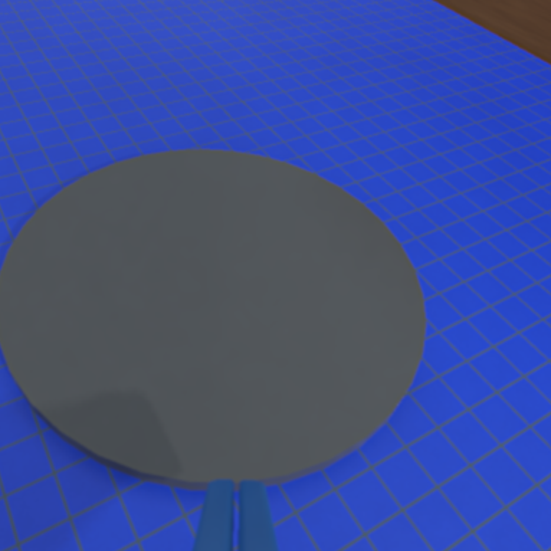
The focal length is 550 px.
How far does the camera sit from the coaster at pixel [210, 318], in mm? Roughly 125 millimeters.
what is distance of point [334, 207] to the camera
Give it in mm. Roughly 157 millimeters.
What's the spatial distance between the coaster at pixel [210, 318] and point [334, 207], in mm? Roughly 53 millimeters.
